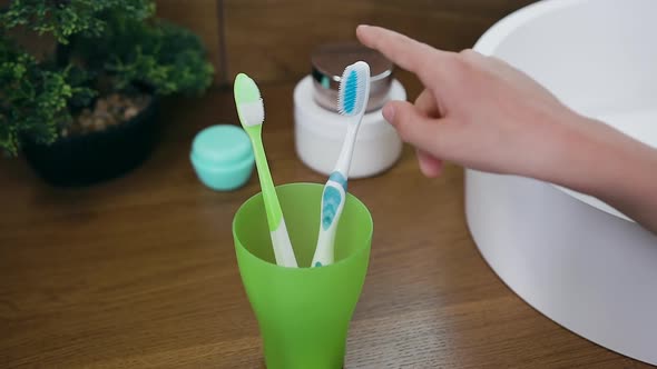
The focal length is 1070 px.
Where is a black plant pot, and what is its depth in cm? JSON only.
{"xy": [96, 151], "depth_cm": 80.3}
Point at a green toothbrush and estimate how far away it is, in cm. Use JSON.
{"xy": [270, 196], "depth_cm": 62.6}
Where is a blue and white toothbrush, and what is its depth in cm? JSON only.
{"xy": [340, 175], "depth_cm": 62.4}
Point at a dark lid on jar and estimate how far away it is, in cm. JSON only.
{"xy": [336, 66], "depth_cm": 81.7}
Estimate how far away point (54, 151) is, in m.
0.788
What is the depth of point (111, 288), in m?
0.737
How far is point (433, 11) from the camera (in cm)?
96.1
